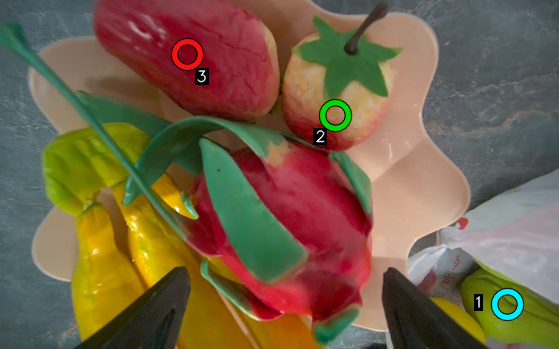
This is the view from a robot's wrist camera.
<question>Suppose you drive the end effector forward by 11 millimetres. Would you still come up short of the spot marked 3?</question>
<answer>yes</answer>
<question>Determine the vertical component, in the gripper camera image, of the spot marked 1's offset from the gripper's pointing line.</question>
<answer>down: 110 millimetres</answer>
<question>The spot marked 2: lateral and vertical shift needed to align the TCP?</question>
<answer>right: 26 millimetres; up: 68 millimetres</answer>
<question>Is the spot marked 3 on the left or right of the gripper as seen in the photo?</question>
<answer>left</answer>
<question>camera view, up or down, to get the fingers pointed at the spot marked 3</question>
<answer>up</answer>
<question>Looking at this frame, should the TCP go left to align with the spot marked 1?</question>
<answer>no</answer>
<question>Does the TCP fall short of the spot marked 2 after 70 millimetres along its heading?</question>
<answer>no</answer>
